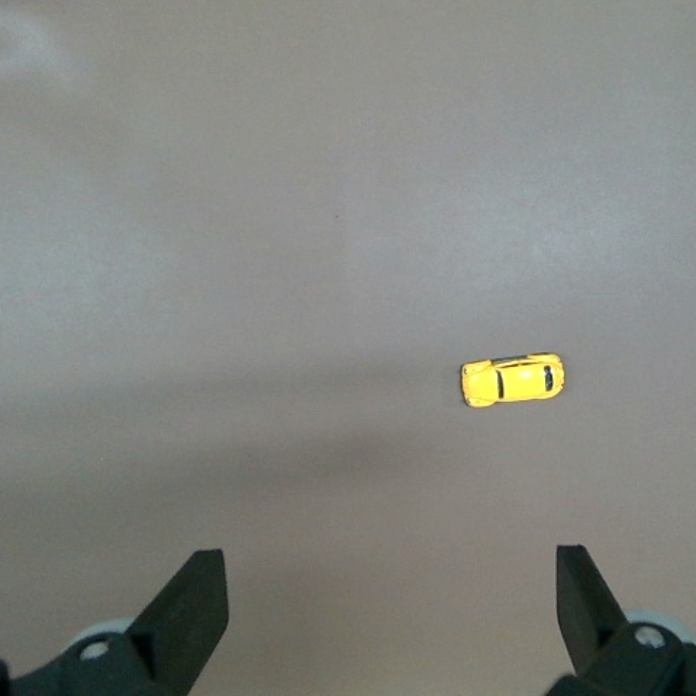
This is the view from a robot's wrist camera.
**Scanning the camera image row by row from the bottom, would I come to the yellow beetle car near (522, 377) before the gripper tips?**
No.

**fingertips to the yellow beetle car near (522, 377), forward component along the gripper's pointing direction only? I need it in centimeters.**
Around 42 centimeters forward.

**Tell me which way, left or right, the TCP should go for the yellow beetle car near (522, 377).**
Going by the photo, right.

